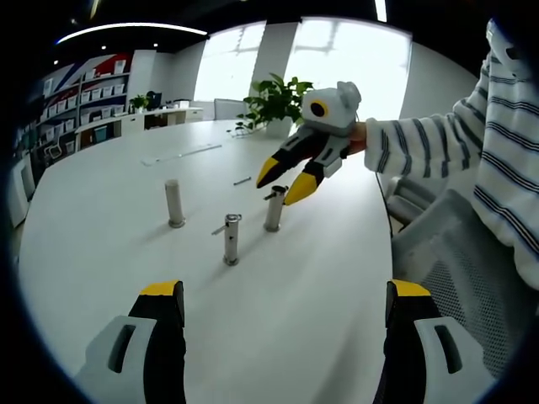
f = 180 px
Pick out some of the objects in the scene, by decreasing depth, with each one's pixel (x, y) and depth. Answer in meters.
- green potted plant: [276, 104]; 0.797 m
- small metal rod: [276, 198]; 0.231 m
- small metal rod: [177, 220]; 0.218 m

